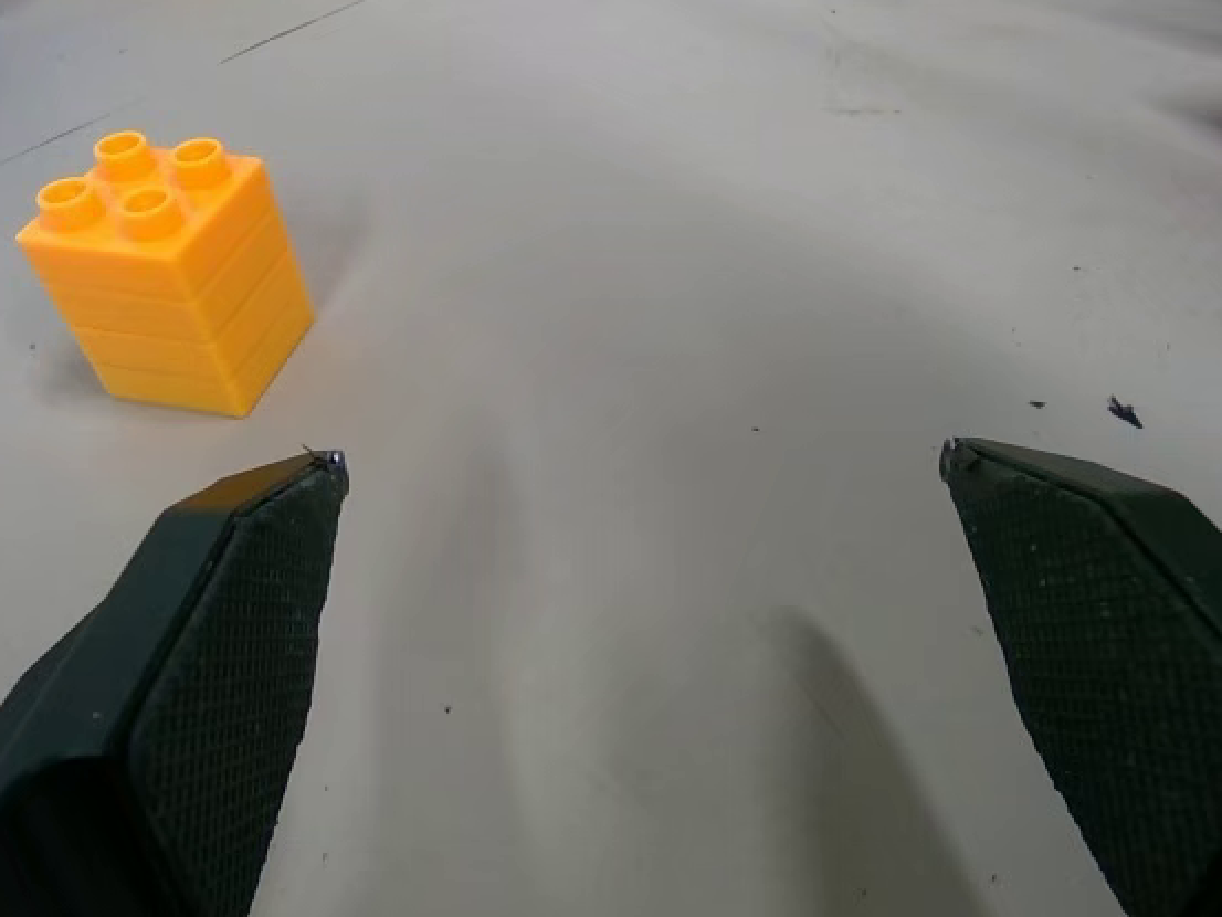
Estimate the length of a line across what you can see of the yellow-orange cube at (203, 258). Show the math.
Real size ≈ 4.0 cm
Endpoints: (75, 335), (280, 213)
Apparent size = √((280 - 75)² + (335 - 213)²) = 239 px
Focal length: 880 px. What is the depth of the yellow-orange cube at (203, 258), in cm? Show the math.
Distance = focal length · real size / apparent size = 880 · 4.0 / 239 = 14.7 cm
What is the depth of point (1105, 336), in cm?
16.5
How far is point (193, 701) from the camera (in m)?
0.063
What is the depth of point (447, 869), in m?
0.102
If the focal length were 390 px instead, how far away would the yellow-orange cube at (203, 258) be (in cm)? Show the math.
Distance = focal length · real size / apparent size = 390 · 4.0 / 239 = 6.5 cm
